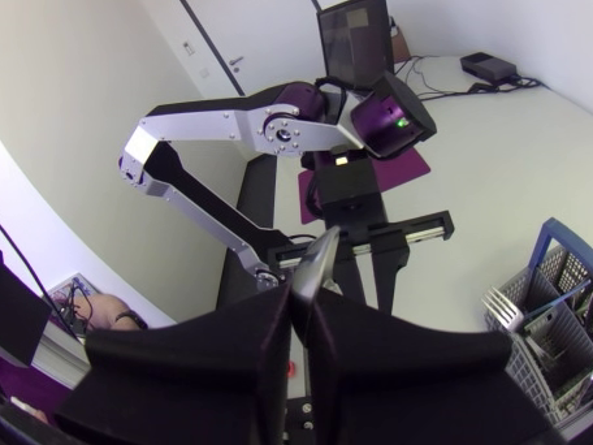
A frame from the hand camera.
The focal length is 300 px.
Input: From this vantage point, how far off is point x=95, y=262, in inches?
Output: ~43.5 in
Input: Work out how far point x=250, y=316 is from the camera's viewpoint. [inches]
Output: ~2.5 in
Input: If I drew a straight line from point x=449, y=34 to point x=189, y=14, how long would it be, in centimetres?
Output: ~217.7 cm
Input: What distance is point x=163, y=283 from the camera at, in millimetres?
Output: ~1432 mm
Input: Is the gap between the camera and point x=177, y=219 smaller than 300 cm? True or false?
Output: True
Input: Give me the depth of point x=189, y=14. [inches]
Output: ~80.6 in
